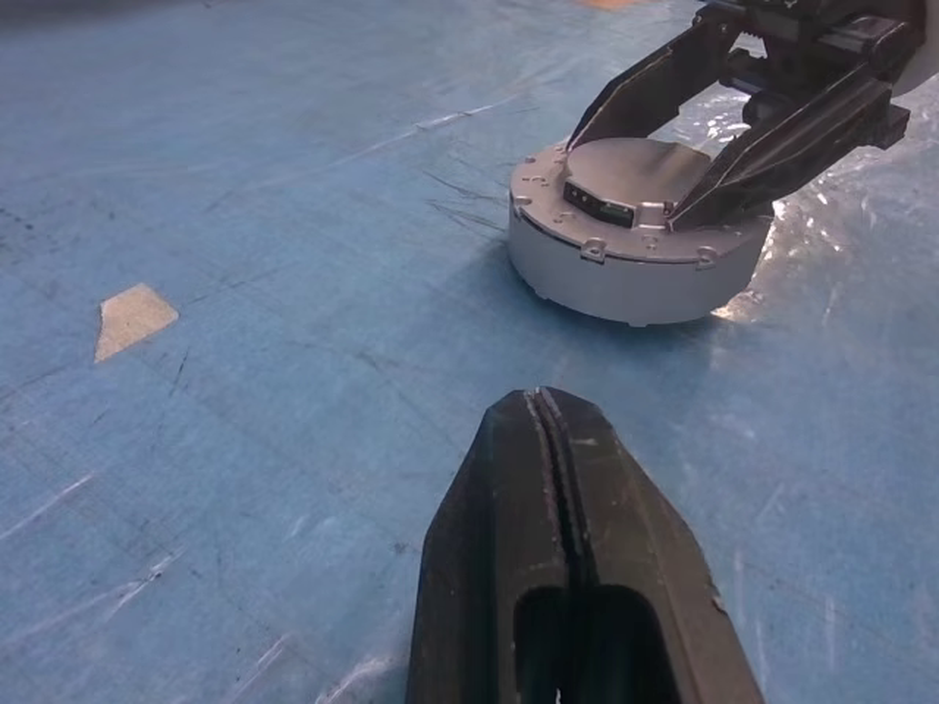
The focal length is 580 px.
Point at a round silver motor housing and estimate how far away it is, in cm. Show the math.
Pixel: (614, 264)
Edges: (509, 228), (766, 236)
Span in the image = √((766 - 509)² + (236 - 228)²) = 257 px
Actual span ≈ 8.4 cm
Depth = focal length × actual span / span in the image = 580 × 8.4 / 257 = 19.0 cm
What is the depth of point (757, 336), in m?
0.218
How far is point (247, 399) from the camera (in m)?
0.164
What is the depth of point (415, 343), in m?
0.189
